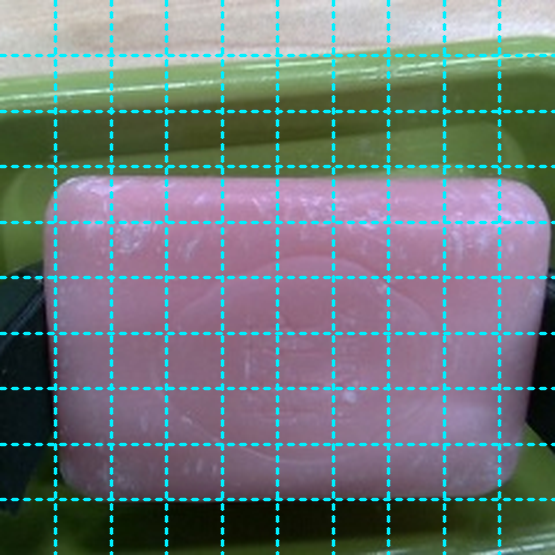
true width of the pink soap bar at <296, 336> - 4.8 centimeters
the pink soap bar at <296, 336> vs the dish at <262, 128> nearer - The pink soap bar
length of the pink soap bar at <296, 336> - 7.3 centimeters
